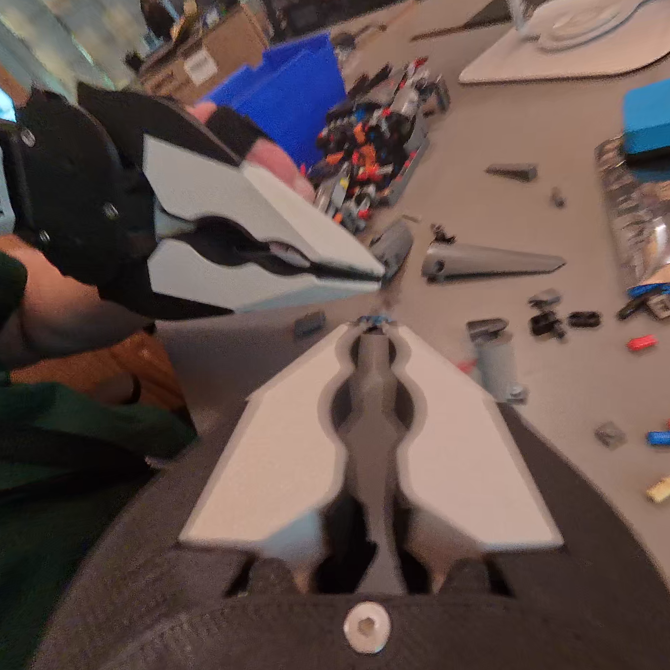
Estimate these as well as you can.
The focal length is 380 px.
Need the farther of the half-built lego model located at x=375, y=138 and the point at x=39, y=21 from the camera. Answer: the point at x=39, y=21
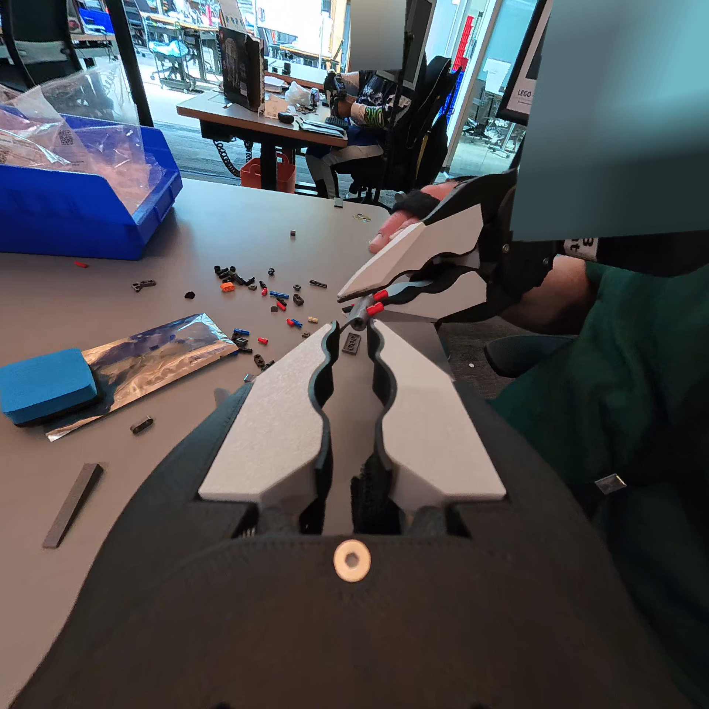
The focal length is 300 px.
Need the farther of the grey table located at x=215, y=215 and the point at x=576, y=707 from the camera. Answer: the grey table located at x=215, y=215
